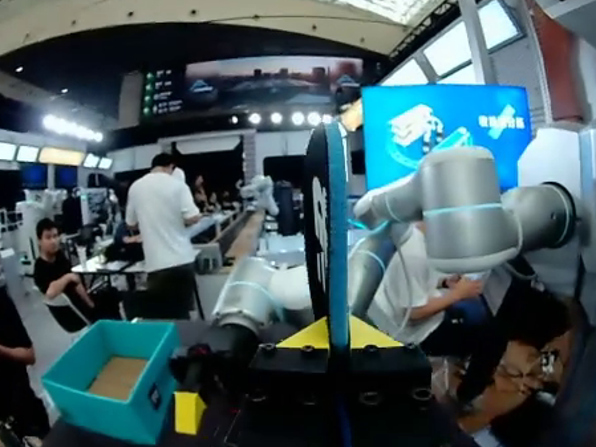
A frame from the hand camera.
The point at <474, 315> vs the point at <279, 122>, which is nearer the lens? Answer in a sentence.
The point at <474, 315> is closer.
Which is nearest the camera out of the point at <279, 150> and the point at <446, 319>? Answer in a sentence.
The nearer one is the point at <446, 319>.
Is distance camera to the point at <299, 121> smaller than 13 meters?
Yes
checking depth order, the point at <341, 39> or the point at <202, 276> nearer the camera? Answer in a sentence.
The point at <202, 276> is nearer.
